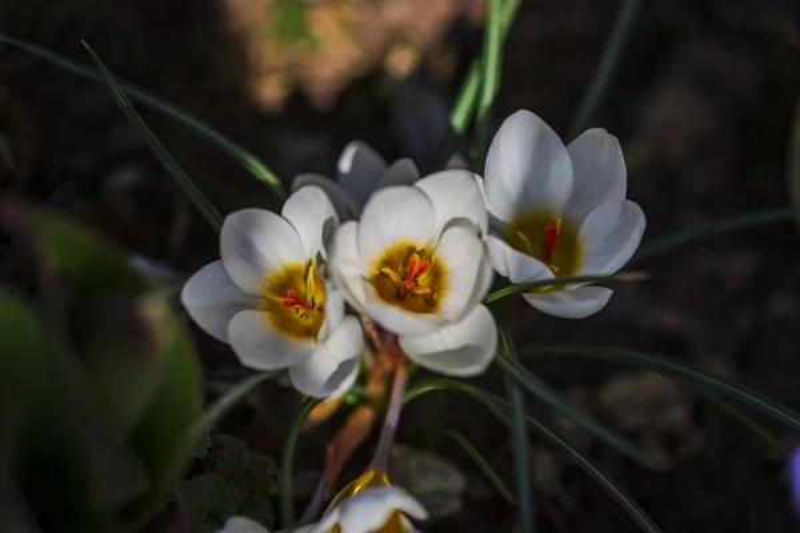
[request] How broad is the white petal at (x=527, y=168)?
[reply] Around 1.9 cm.
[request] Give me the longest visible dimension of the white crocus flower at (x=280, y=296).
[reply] Around 4.3 cm.
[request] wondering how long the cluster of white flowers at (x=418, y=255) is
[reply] Around 9.6 cm.
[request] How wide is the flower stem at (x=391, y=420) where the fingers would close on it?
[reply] Around 0.3 cm.
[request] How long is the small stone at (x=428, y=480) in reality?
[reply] Around 2.3 cm.
